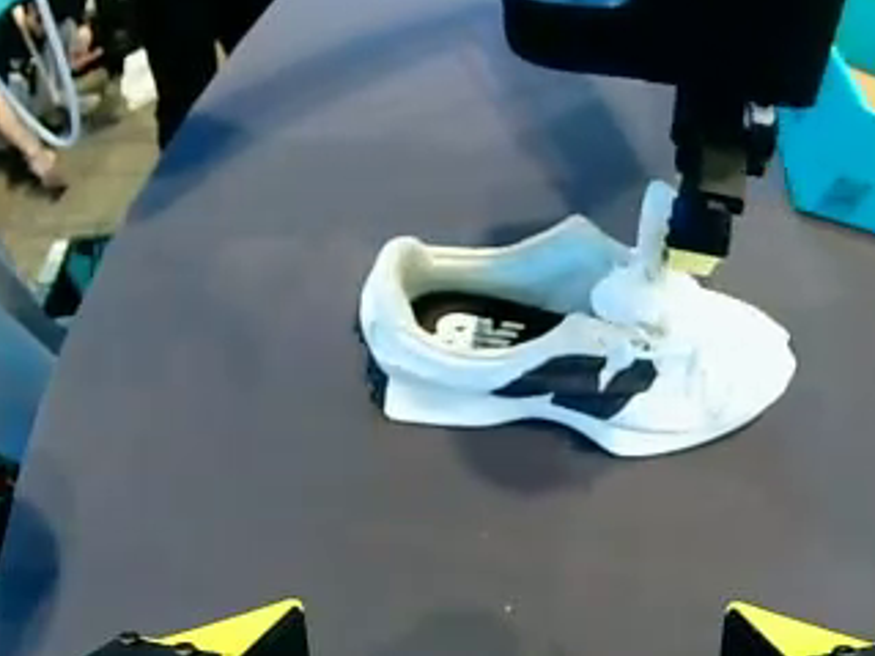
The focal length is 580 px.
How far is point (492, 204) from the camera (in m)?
0.466
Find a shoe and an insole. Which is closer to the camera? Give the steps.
Shoe: at (571, 330), depth ≈ 30.4 cm
Insole: at (462, 319), depth ≈ 36.7 cm
Comparison: 30.4 < 36.7
Answer: shoe
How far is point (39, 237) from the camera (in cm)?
133.1
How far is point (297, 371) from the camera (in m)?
0.393
